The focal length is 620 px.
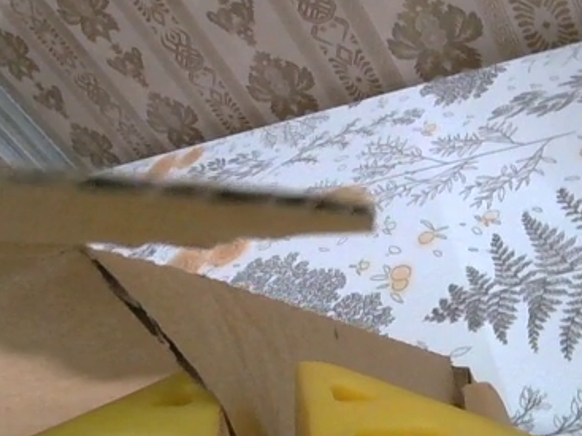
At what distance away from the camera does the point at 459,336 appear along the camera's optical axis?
0.896 feet

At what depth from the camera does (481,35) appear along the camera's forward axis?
0.413m

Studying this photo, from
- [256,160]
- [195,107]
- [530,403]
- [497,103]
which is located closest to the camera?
[530,403]

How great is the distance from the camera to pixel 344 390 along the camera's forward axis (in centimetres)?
8.5

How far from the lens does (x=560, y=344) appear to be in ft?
0.805

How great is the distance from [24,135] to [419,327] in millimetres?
571

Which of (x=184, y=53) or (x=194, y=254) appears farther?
(x=184, y=53)

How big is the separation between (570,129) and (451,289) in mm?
111

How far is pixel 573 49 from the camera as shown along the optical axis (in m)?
0.370

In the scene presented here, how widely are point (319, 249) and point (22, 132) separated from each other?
1.570 feet

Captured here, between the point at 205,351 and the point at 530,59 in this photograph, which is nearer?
the point at 205,351

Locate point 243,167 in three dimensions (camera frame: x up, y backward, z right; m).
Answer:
(0.041, -0.499, -0.039)

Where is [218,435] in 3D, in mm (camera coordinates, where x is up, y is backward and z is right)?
(-25, -74, -9)

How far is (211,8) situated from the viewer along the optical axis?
1.583ft

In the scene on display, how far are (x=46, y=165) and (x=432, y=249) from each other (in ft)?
1.799

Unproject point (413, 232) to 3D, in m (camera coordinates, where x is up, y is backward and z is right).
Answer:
(-0.007, -0.335, 0.064)

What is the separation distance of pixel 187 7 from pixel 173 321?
44.7 centimetres

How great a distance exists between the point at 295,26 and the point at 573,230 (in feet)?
0.883

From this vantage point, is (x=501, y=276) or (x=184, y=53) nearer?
(x=501, y=276)

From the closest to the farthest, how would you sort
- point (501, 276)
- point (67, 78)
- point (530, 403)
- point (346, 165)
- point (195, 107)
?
point (530, 403) < point (501, 276) < point (346, 165) < point (195, 107) < point (67, 78)

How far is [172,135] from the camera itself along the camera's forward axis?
625mm

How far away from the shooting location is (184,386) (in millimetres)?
85

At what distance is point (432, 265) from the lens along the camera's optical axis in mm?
311
